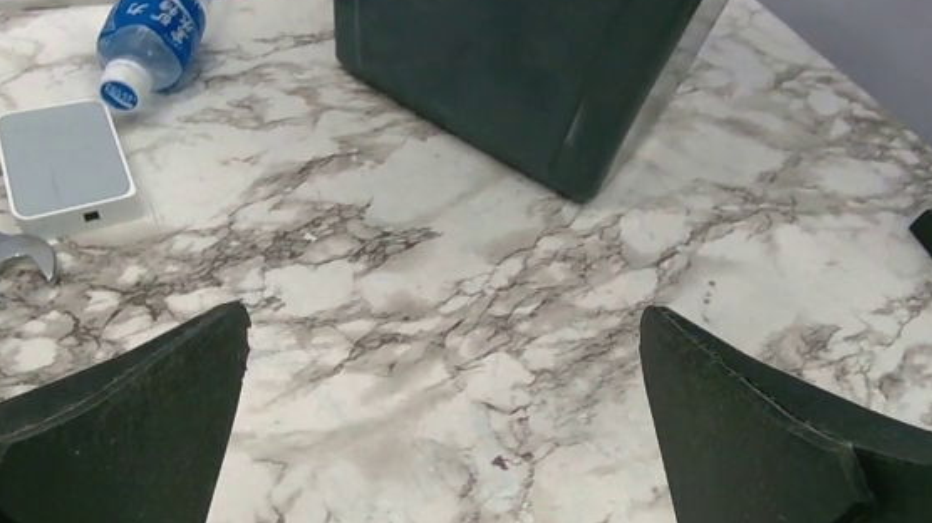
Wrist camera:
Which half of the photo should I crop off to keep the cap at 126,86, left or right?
right
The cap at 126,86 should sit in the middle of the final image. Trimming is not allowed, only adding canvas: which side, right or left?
left
